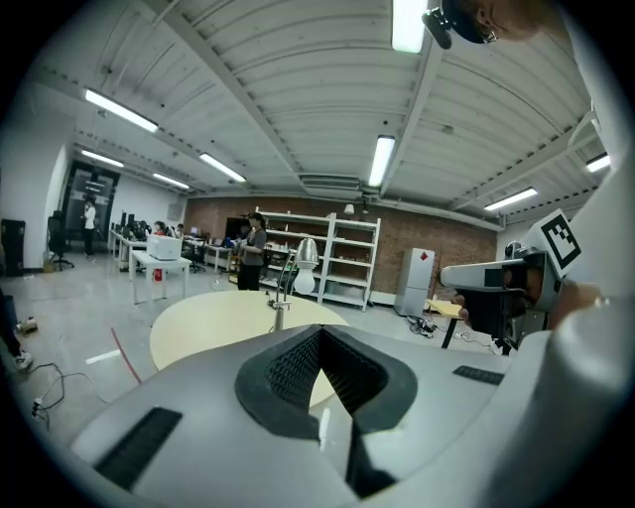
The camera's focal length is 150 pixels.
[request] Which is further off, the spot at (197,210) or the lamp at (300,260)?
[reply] The spot at (197,210) is the farther one.
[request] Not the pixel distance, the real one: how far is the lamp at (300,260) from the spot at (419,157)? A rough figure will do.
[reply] The distance is about 2.7 meters.
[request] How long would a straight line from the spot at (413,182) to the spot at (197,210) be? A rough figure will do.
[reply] The distance is about 7.0 meters.
